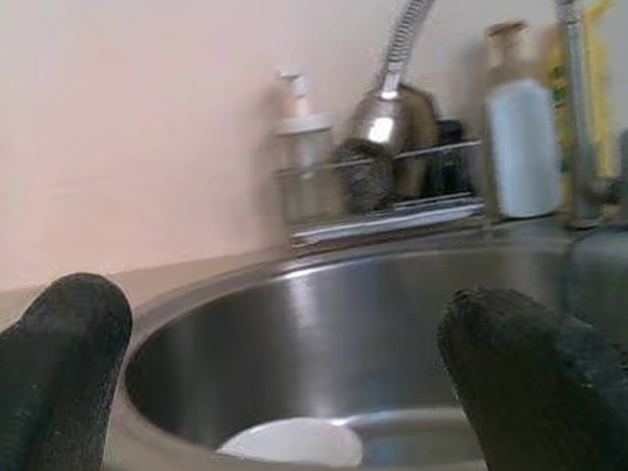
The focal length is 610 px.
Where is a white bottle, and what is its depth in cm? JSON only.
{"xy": [526, 161], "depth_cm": 61.0}
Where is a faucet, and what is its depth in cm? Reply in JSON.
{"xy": [586, 199], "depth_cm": 55.2}
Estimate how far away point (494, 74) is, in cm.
63.0
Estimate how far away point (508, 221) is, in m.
0.628
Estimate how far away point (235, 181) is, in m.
0.718
